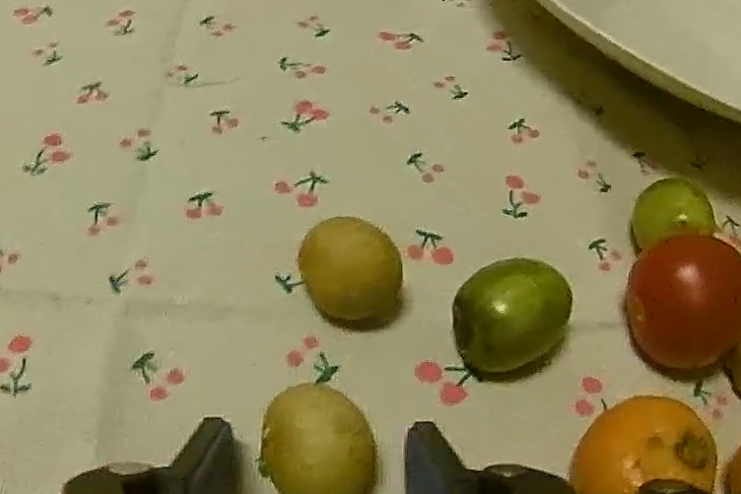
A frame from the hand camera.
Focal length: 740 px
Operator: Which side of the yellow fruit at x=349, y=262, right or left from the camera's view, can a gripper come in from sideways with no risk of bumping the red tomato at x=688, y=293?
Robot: Left
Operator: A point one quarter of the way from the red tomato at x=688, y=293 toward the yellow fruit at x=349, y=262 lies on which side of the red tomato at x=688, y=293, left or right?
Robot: Left
